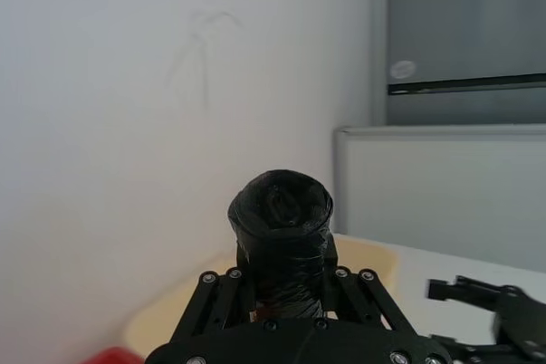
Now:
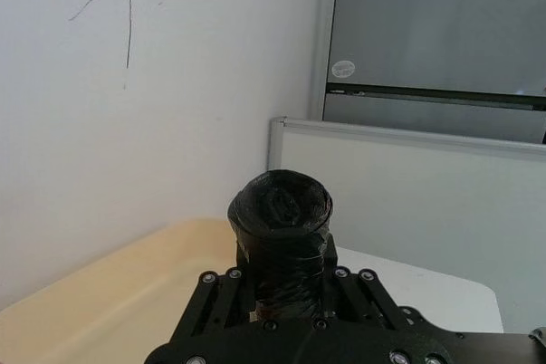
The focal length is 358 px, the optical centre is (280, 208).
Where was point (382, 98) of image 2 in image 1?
[448, 91]
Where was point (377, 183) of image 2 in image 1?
[448, 180]
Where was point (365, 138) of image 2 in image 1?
[430, 137]
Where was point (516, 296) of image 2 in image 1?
out of view
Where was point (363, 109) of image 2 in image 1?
[429, 105]
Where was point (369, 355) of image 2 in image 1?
on the gripper
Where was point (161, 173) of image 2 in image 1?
hidden
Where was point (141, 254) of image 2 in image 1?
hidden
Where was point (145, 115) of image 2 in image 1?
[225, 153]
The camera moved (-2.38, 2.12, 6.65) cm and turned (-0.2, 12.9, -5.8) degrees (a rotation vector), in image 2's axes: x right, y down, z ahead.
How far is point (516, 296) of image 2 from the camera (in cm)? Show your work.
In image 1: out of view, so can't triangulate
Depth ≈ 78.5 cm
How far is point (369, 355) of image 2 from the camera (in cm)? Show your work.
In image 1: it moves with the camera, so can't triangulate
Depth ≈ 11.6 cm
